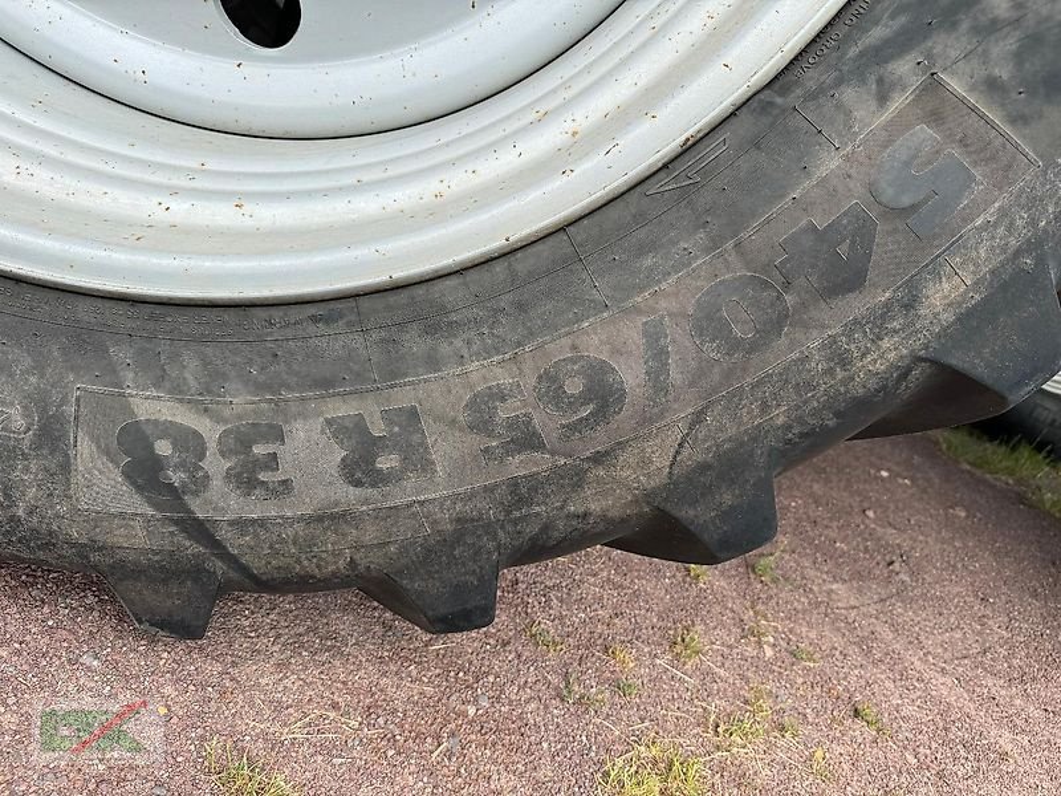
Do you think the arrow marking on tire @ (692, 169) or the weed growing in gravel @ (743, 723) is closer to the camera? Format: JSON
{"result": "arrow marking on tire"}
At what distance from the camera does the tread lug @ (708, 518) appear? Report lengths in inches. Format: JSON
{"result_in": 44.1}
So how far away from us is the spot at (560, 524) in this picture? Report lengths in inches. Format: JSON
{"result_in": 43.9}
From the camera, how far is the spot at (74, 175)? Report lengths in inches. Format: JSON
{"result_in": 45.5}
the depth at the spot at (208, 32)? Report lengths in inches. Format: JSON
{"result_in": 46.7}
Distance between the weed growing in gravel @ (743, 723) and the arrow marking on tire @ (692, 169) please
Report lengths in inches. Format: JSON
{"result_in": 18.5}
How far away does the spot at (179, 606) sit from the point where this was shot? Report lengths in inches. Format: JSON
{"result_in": 44.7}
